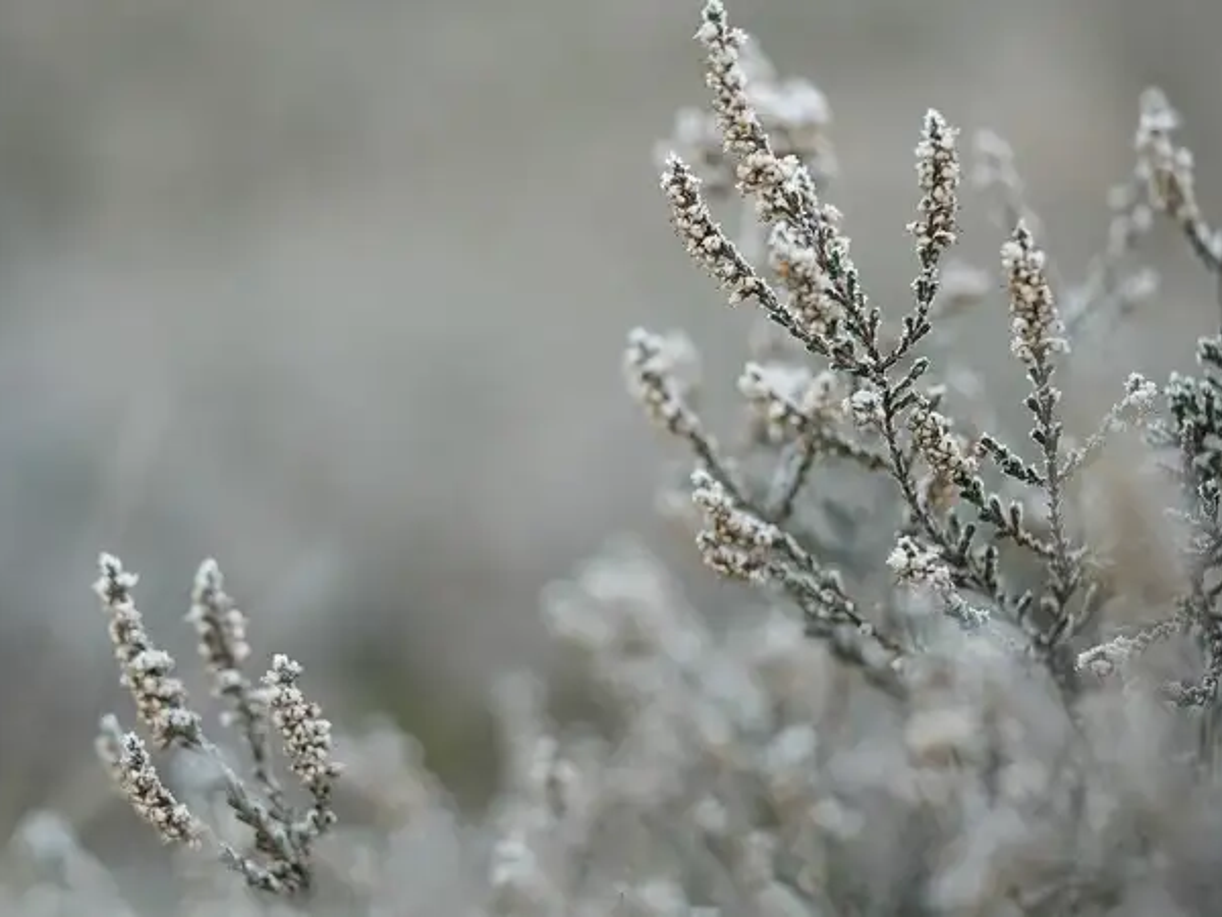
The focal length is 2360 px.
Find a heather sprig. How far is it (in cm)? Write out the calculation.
Location: (241, 714)
Edge pixels: (110, 555), (310, 885)
Apparent size = √((310 - 110)² + (885 - 555)²) = 386 px
True size ≈ 7.5 cm
Depth = focal length · true size / apparent size = 2360 · 7.5 / 386 = 45.9 cm
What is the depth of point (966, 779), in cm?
42.3
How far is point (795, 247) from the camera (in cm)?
44.8
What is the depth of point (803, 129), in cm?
56.3
